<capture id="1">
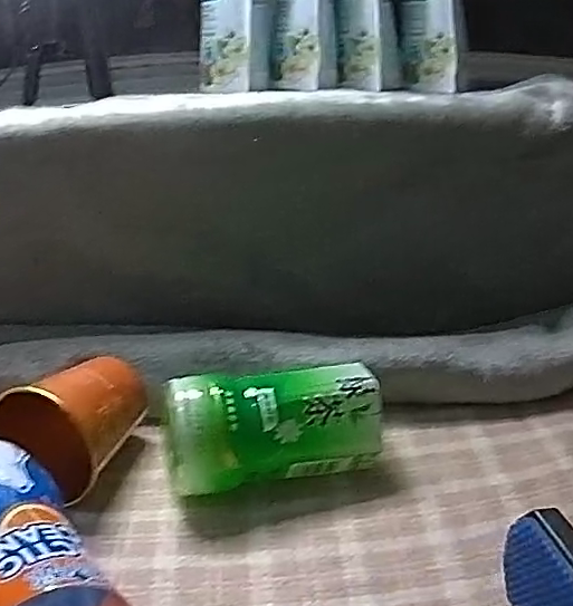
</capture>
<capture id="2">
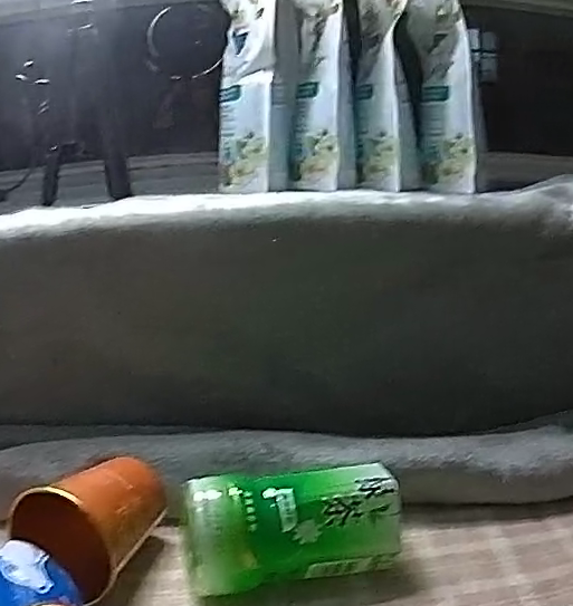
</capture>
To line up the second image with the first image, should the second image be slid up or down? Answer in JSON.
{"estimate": "up"}
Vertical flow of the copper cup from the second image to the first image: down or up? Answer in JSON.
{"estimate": "up"}
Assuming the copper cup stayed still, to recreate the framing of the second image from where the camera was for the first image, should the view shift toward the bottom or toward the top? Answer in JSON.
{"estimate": "toward the top"}
